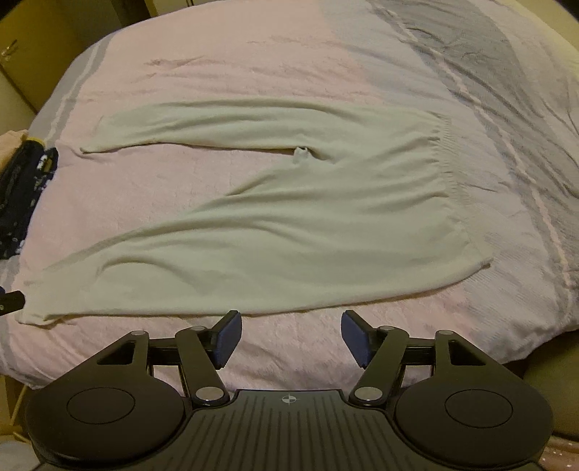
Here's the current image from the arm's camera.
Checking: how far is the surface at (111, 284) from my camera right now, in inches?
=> 14.7 inches
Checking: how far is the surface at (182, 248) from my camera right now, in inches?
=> 15.0 inches
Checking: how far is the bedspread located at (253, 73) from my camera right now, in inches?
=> 21.7 inches
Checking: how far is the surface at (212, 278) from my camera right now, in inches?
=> 14.1 inches
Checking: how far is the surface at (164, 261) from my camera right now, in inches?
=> 14.7 inches
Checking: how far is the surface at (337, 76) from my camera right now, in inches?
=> 20.1 inches
